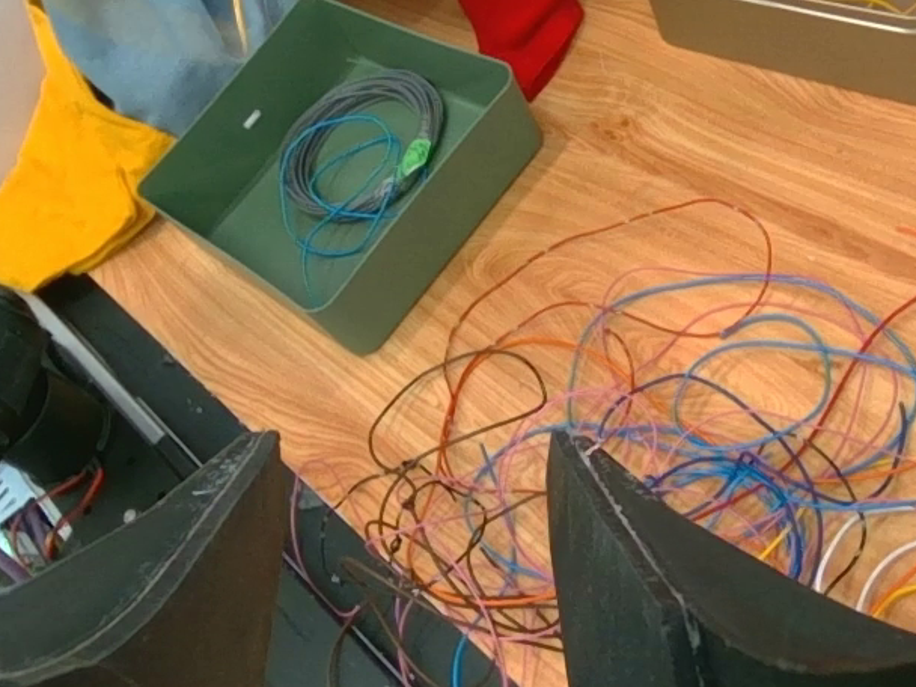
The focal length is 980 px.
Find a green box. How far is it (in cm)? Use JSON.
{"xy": [208, 186], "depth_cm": 67.1}
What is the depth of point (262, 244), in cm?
65.9
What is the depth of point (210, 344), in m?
0.638
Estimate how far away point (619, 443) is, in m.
0.478
